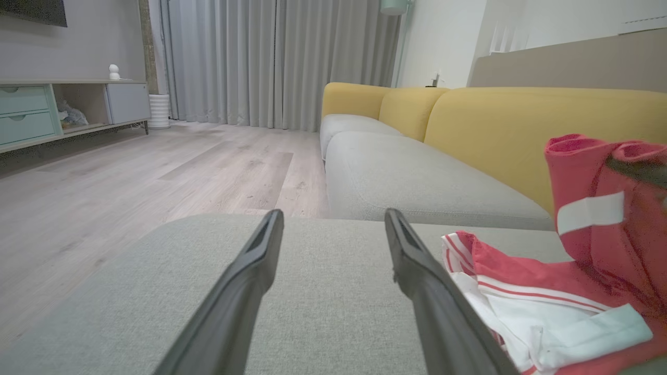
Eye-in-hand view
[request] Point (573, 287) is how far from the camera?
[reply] 24.8 centimeters from the camera.
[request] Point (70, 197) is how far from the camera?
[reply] 115.3 centimeters from the camera.
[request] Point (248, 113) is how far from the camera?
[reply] 341.7 centimeters from the camera.
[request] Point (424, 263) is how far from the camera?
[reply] 7.6 centimeters from the camera.
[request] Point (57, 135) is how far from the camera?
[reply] 149.6 centimeters from the camera.
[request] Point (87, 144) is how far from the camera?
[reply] 192.4 centimeters from the camera.
